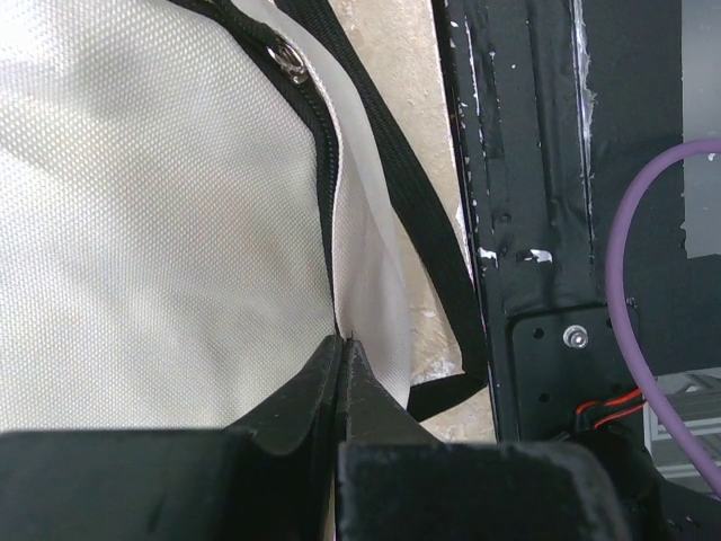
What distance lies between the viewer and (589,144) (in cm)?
22.4

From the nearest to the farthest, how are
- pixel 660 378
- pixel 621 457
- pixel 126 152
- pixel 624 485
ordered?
pixel 126 152
pixel 624 485
pixel 621 457
pixel 660 378

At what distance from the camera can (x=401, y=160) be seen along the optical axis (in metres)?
0.232

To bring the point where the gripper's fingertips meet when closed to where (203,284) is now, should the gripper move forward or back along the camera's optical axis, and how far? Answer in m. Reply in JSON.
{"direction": "back", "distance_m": 0.021}

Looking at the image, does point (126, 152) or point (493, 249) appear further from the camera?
point (493, 249)

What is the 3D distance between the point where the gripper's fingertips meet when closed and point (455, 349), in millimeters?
129

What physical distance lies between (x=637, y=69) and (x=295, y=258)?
0.648 ft

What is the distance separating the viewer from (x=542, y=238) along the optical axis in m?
0.239

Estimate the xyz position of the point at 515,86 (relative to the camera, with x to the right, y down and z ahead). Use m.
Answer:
(0.075, -0.096, 0.222)

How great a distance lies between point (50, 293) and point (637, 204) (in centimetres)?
24.3

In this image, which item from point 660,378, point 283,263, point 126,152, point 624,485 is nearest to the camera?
point 126,152

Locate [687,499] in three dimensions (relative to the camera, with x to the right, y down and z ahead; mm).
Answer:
(124, 87, 168)

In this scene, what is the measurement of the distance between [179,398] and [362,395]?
0.071 meters

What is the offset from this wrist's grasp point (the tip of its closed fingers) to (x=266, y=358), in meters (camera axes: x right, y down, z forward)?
(-0.025, 0.003, -0.006)

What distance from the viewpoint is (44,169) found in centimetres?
10.6

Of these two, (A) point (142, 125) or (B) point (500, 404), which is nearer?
(A) point (142, 125)

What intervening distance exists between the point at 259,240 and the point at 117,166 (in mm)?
41

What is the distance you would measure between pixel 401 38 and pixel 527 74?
0.219 feet

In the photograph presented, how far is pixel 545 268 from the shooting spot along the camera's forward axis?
243 millimetres

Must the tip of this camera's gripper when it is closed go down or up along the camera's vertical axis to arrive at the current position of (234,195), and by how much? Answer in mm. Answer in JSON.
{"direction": "up", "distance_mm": 47}

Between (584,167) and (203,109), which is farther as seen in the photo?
(584,167)

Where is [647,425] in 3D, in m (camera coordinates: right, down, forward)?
(0.164, 0.089, 0.255)

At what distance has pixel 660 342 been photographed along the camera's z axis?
0.245 metres

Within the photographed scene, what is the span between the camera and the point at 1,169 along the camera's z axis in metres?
0.104

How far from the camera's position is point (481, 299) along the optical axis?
0.251m

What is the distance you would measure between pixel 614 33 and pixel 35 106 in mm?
239

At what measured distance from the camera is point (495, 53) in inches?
8.65
